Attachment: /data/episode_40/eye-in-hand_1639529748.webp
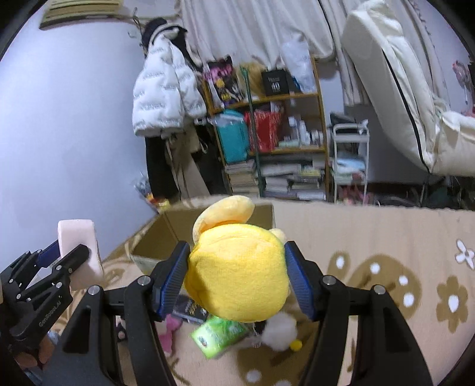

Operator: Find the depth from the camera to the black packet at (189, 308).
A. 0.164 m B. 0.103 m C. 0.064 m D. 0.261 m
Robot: D
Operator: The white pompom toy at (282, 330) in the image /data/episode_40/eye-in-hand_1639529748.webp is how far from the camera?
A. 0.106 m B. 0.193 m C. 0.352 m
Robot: B
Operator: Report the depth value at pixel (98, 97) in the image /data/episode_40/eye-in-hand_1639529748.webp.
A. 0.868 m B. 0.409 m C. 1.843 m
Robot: A
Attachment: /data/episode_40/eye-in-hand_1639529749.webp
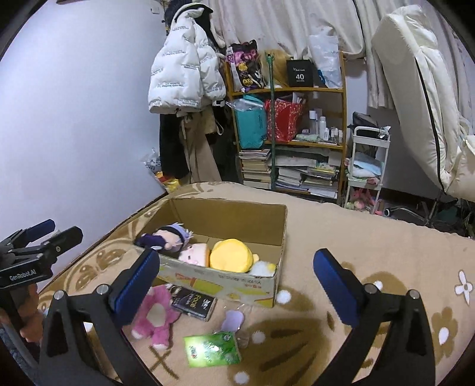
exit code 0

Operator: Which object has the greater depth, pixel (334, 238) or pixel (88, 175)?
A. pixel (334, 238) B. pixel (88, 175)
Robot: B
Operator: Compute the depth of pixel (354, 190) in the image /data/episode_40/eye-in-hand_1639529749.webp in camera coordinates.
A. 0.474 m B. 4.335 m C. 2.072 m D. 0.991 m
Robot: D
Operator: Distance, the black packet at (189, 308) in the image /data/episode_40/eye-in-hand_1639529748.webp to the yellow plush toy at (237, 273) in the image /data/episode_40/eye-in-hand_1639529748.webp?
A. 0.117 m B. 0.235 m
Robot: B
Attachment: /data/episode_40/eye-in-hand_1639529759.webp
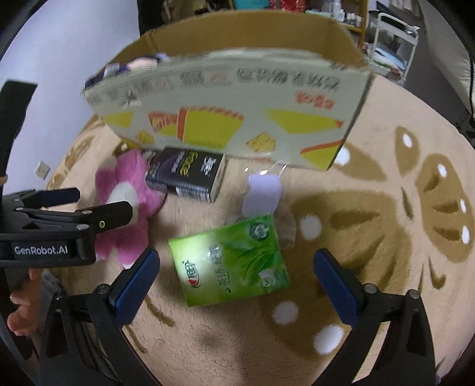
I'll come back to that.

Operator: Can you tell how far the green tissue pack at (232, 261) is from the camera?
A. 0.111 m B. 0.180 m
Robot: A
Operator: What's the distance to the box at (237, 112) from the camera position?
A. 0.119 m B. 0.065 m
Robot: A
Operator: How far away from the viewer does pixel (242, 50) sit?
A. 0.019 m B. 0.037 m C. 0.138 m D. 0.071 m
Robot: D
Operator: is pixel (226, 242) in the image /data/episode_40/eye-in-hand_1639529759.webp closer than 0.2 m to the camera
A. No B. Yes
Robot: B
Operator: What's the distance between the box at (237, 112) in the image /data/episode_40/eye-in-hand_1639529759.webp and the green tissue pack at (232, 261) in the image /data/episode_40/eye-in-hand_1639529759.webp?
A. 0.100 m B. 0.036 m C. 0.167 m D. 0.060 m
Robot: A
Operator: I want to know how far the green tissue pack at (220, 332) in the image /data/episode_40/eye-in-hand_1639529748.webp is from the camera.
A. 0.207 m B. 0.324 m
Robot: A
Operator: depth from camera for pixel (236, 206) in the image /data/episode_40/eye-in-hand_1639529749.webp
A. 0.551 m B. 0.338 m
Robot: B
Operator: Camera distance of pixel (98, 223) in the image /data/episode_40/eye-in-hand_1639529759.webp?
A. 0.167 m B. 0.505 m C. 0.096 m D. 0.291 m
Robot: C
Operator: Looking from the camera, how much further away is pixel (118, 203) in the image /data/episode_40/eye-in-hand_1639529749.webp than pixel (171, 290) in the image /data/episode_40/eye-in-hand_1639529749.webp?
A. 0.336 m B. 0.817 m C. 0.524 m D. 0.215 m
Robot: B
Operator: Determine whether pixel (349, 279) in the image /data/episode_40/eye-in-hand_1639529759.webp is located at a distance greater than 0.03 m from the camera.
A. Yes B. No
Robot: A
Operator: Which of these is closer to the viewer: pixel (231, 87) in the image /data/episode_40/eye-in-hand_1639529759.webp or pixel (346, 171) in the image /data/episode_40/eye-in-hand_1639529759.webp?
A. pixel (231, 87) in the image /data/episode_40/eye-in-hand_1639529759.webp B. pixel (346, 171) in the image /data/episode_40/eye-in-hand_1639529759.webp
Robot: A
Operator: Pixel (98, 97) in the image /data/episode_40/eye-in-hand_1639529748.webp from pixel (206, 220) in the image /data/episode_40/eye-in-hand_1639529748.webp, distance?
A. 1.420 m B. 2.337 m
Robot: A
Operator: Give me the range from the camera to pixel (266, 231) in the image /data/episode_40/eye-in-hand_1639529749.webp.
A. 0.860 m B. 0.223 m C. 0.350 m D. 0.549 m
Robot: C
